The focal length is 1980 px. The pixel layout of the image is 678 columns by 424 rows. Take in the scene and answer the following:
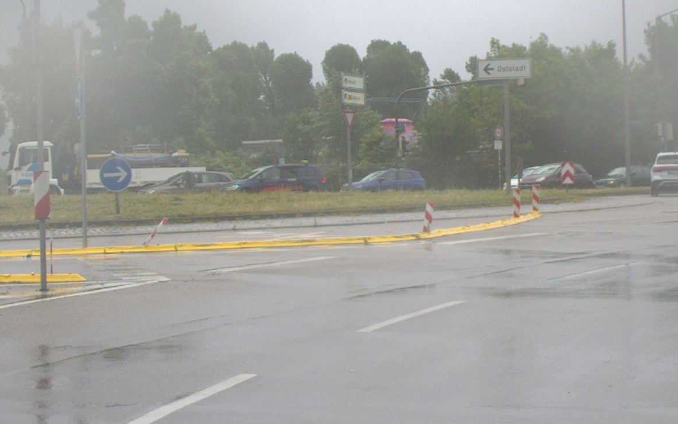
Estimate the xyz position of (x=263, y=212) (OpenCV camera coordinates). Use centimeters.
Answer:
(-135, 0, 3547)

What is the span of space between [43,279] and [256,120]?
535 inches

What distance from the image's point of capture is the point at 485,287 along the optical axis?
4556cm

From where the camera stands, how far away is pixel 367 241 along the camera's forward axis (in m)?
28.8

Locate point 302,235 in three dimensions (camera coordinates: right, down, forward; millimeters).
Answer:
(-559, 370, 30644)

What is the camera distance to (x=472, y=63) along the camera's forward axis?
45.2 meters

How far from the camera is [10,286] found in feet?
69.8

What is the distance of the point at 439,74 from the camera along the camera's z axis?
149 ft

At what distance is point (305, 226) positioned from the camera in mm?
33410

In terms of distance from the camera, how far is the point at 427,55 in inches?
1769

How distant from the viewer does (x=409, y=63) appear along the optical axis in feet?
149

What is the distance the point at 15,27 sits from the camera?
67.5ft

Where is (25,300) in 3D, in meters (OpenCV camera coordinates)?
(-3.18, 0.89, 20.17)
